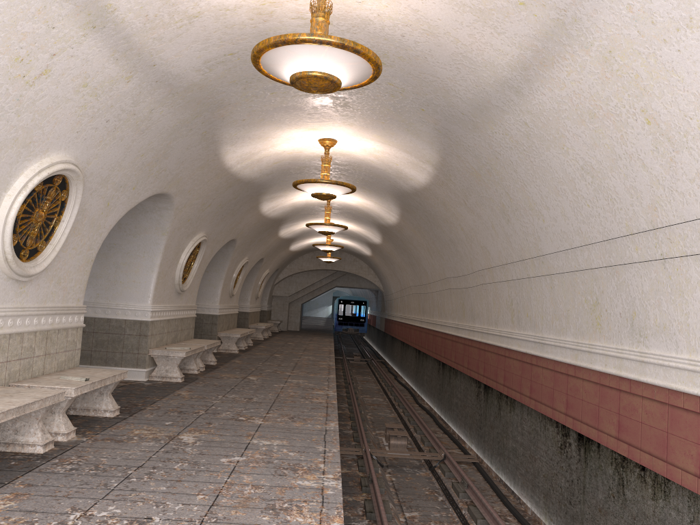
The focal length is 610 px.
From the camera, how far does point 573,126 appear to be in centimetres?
509

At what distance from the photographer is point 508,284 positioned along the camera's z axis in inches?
345

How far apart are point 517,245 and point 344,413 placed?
740 centimetres

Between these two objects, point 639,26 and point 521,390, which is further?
point 521,390

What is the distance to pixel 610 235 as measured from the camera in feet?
17.7

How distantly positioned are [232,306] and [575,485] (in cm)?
1295

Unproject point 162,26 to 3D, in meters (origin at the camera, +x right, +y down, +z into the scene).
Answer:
(-1.55, -1.96, 5.02)

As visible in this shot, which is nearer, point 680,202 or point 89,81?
point 680,202

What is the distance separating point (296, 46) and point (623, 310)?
360 cm

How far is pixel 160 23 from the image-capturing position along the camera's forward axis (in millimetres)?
4973

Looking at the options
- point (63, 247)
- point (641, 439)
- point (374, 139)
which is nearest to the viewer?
point (641, 439)

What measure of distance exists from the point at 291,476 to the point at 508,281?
16.0 ft

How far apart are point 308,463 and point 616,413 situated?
281 centimetres

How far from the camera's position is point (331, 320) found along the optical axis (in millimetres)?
56218

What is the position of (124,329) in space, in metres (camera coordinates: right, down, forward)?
(-3.68, 1.10, 9.91)

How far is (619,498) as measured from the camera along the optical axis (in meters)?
5.51

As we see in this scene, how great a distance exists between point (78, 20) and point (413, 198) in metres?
7.72

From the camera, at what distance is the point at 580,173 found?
17.9ft

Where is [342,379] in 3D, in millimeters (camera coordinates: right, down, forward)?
(-239, 3901, 20172)

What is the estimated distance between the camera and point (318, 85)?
456cm

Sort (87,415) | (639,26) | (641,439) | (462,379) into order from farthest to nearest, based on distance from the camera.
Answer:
(462,379) → (87,415) → (641,439) → (639,26)

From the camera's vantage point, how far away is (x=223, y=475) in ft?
16.1

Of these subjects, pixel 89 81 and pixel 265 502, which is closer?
pixel 265 502
